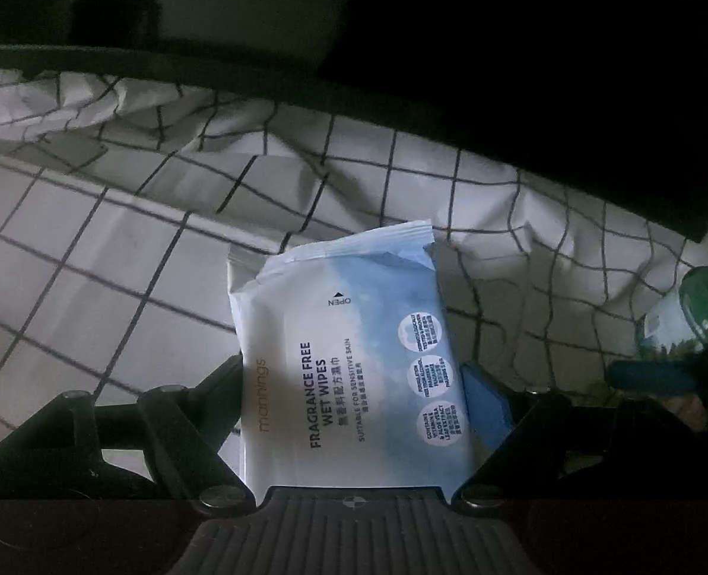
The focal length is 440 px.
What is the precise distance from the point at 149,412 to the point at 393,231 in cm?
12.4

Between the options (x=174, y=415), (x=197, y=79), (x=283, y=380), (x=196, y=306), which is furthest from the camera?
(x=197, y=79)

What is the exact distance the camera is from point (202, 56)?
8.29 inches

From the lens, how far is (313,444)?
13.3cm

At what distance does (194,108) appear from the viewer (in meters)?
0.291

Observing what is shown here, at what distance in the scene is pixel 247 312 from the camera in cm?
15.8

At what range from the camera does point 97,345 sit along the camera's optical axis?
162 millimetres

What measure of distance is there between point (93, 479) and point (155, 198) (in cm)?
19.6

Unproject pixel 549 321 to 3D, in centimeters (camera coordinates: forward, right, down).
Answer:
(27.2, 12.8, 2.3)

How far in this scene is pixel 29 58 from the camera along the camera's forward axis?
0.209m

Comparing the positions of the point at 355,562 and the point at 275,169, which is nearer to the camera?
the point at 355,562

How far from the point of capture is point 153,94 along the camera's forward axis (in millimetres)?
253

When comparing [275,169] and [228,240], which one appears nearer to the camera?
[228,240]

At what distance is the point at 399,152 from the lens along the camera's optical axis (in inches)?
12.03

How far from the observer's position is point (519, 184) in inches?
11.51

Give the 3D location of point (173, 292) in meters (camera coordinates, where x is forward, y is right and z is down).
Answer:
(0.180, -0.077, 0.003)

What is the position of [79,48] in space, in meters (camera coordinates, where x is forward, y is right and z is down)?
(0.207, -0.170, -0.145)

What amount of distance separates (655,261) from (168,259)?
0.351 m

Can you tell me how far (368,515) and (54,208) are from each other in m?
0.213

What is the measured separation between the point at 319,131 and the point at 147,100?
0.413 ft

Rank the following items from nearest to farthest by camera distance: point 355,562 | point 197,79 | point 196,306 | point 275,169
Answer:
point 355,562
point 196,306
point 197,79
point 275,169

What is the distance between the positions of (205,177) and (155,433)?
19.9cm
